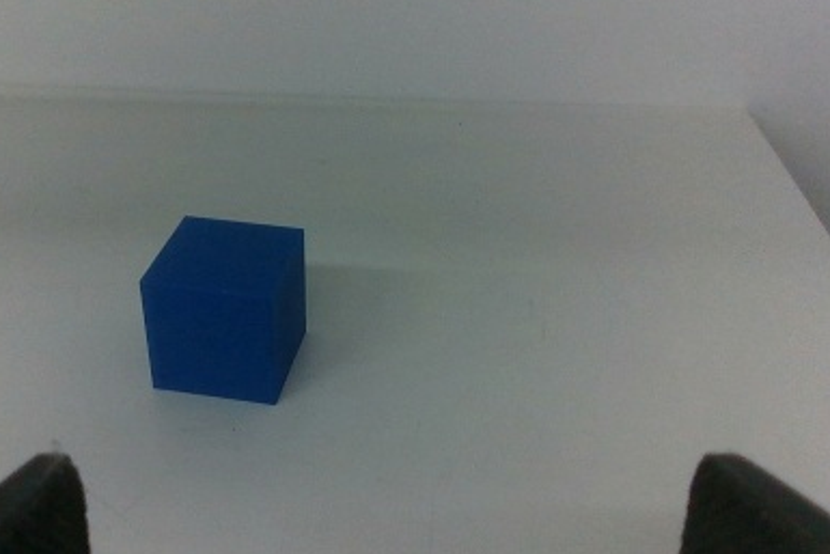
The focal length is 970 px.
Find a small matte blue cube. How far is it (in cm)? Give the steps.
Location: (220, 283)
Edges: (212, 395), (232, 223)
Apparent size = √((232 - 212)² + (395 - 223)²) = 173 px
Actual size ≈ 6.8 cm
Depth = focal length · actual size / apparent size = 970 · 6.8 / 173 = 38.1 cm
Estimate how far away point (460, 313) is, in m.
0.441
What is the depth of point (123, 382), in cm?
39.7
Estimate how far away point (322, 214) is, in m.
0.514
